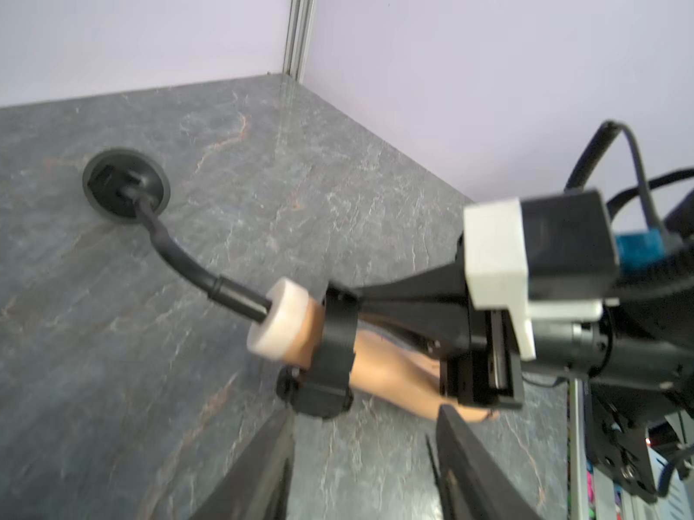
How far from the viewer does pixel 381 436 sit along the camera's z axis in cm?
25.3

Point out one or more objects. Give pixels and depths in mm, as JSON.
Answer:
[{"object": "watch", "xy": [335, 342], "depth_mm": 163}]

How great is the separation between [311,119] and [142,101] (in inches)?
10.82

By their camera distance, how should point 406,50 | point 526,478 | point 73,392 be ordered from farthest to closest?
point 406,50
point 526,478
point 73,392

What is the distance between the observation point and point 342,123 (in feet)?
2.034

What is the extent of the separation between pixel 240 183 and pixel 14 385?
270mm

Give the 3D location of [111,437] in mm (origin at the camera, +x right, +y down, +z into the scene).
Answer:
(-157, 111, 202)

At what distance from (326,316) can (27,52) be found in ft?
1.644

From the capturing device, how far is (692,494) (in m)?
0.308

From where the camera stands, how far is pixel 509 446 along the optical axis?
281 millimetres

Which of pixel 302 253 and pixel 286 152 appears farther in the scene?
pixel 286 152

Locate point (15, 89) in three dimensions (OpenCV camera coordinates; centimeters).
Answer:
(-40.5, -19.6, 37.1)

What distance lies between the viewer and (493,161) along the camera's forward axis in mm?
573

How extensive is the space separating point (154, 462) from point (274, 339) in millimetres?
130

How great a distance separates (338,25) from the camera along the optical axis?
597 millimetres

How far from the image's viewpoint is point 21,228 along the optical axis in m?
0.271

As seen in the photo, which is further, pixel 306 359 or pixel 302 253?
pixel 302 253

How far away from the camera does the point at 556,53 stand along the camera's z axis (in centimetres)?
45.4
